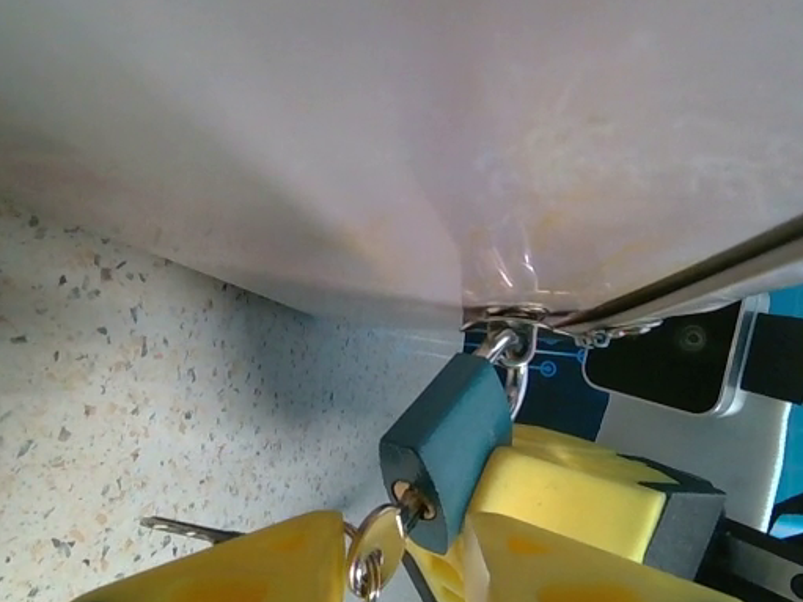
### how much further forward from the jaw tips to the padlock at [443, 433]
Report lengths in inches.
about 0.4 inches

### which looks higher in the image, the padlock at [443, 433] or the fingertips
the padlock at [443, 433]

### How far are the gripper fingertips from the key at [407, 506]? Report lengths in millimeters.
about 5 millimeters

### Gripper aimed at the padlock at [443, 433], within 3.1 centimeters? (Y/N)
Y

